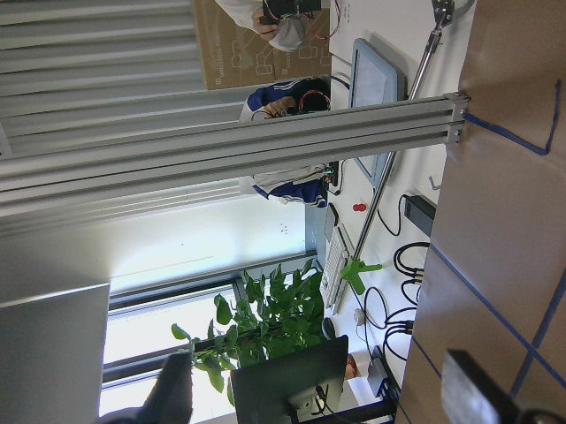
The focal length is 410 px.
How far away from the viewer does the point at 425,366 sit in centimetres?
About 81.7 cm

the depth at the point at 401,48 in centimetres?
About 82.7 cm

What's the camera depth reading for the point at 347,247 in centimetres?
About 127.0 cm

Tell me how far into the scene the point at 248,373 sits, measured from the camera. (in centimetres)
About 100.3 cm

